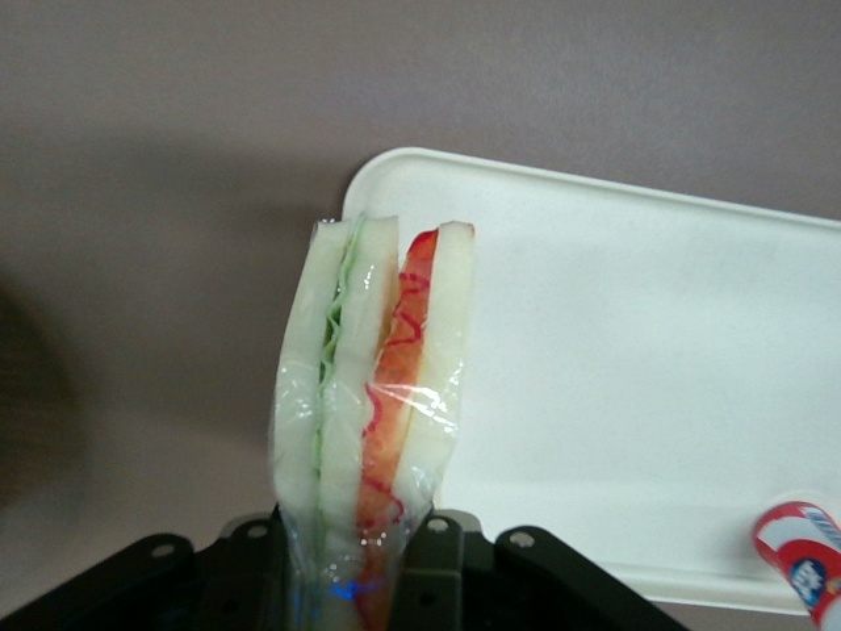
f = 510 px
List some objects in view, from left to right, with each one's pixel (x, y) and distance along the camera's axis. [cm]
white rectangular tray: [651, 373], 30.8 cm
red and white container: [799, 539], 32.5 cm

